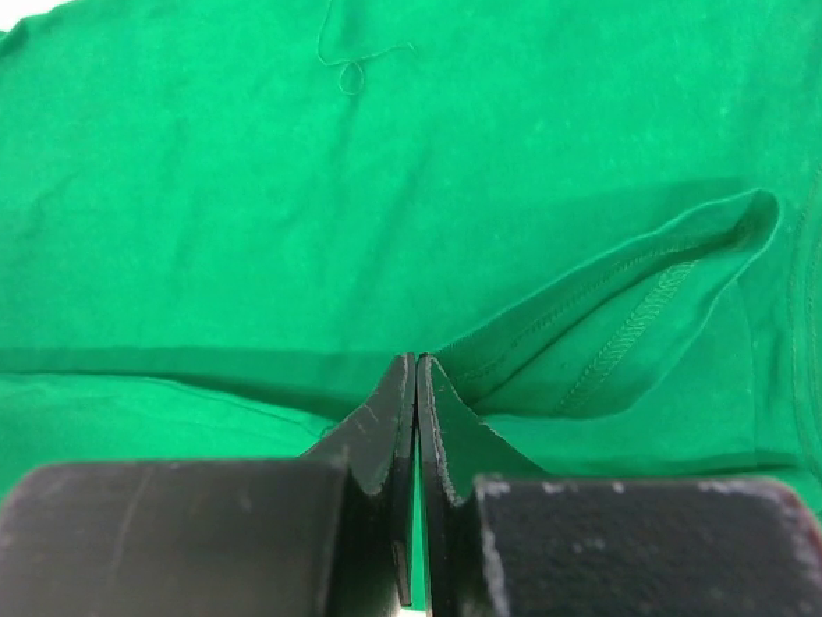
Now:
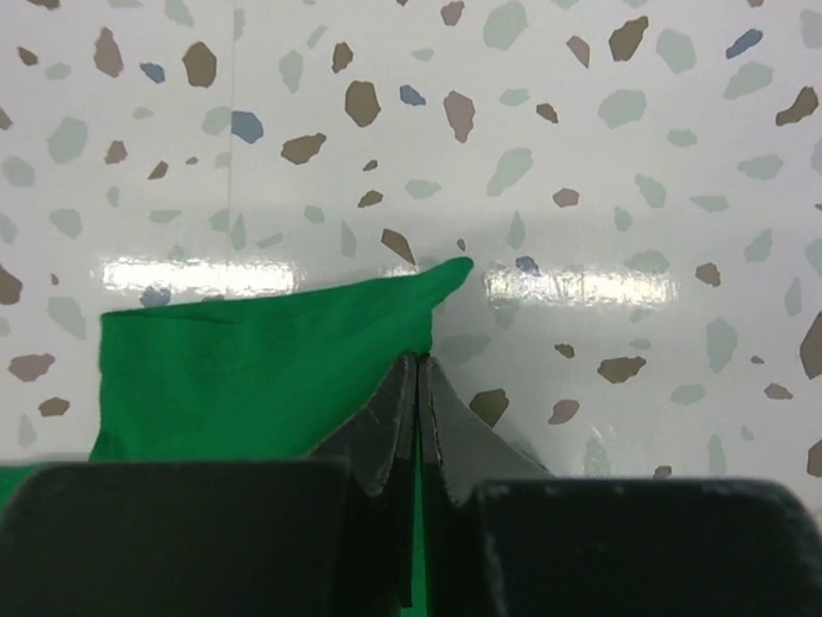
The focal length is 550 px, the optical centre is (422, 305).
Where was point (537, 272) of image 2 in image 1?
out of view
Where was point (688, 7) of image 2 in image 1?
out of view
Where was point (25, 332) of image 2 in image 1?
out of view
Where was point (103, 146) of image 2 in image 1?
out of view
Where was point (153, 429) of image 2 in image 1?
out of view
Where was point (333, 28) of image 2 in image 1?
out of view
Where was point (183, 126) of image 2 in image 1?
out of view
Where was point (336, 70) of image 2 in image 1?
out of view
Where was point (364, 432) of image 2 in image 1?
on the gripper
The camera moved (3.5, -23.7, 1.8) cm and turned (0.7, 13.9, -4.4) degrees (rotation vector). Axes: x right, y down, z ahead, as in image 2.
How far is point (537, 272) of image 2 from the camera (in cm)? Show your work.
In image 1: out of view, so can't triangulate
Estimated depth: about 22.6 cm
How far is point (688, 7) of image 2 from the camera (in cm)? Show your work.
In image 1: out of view, so can't triangulate
Estimated depth: about 21.9 cm
